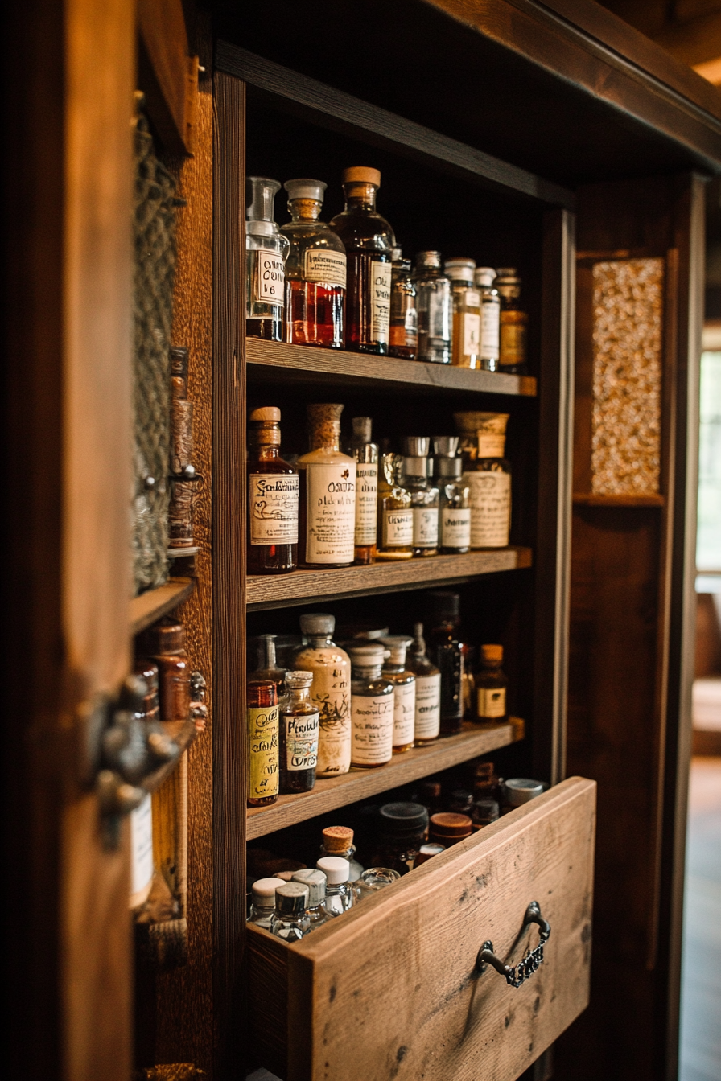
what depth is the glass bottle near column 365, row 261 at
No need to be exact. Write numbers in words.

one hundred twenty-one centimetres

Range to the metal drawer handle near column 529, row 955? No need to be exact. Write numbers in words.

one hundred twenty-two centimetres

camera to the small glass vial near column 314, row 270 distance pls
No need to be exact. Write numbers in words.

one hundred sixteen centimetres

